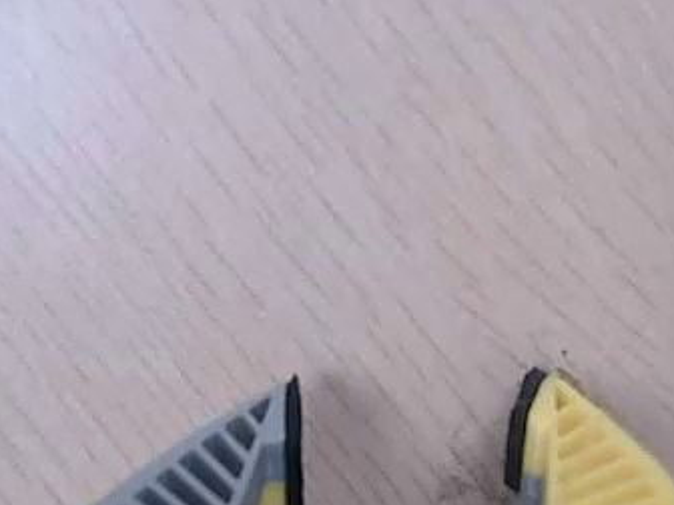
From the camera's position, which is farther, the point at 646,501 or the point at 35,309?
the point at 35,309

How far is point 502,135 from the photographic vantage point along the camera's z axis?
0.394 ft

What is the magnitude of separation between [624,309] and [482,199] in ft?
0.080

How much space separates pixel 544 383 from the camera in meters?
0.119

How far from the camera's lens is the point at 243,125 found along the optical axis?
12.2 centimetres

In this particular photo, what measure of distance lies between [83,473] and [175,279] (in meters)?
0.032

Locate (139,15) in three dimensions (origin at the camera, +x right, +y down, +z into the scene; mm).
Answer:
(-26, -31, 121)

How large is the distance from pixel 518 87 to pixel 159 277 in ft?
0.179

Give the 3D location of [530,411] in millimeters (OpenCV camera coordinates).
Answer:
(25, 20, 116)

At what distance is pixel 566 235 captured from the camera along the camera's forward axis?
12.2 cm

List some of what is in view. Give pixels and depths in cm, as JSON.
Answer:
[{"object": "table", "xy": [327, 47], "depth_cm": 12.0}]

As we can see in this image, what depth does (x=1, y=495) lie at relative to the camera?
131 millimetres

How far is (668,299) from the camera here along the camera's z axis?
0.122 m

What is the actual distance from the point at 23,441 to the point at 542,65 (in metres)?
0.088

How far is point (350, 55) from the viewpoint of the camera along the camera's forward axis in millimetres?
120

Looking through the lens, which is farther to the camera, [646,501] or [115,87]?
[115,87]

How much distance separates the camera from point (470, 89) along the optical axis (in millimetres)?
120
